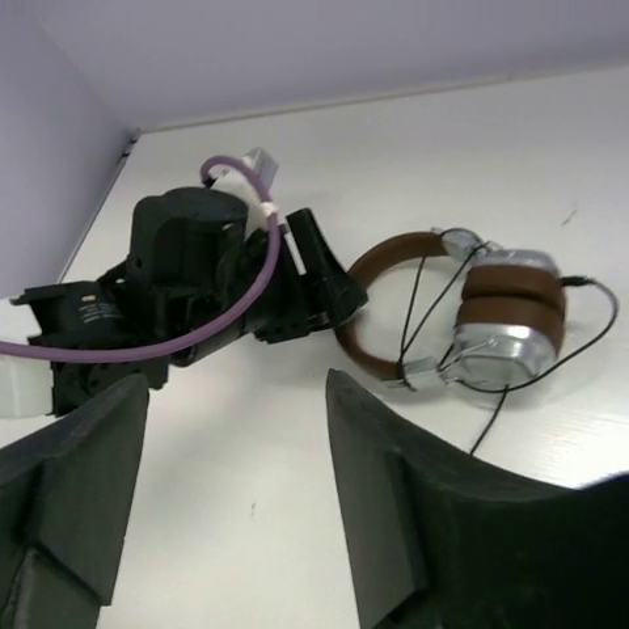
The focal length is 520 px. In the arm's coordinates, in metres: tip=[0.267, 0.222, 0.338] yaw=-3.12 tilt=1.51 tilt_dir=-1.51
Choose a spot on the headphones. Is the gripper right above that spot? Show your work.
Headphones: pixel (501, 323)
Going straight down, the gripper lands at: (446, 566)
Error right in the picture: about 0.083 m
Error up in the picture: about 0.139 m
Picture right, in the arm's axes = (cos(yaw), sin(yaw)) = (cos(-3.12), sin(-3.12)) = (-1.000, -0.022)
Picture up, in the arm's axes = (-sin(yaw), cos(yaw)) = (0.022, -1.000)
Move = error right * picture right + error up * picture up = 0.083 * (-1.000, -0.022) + 0.139 * (0.022, -1.000) = (-0.080, -0.141) m
New position = tip + move = (0.267, 0.222) + (-0.080, -0.141) = (0.187, 0.081) m
Length of the move = sqrt((-0.080)^2 + (-0.141)^2) = 0.162 m
Lined up (within 0.02 m)? 0.162 >= 0.02, so no
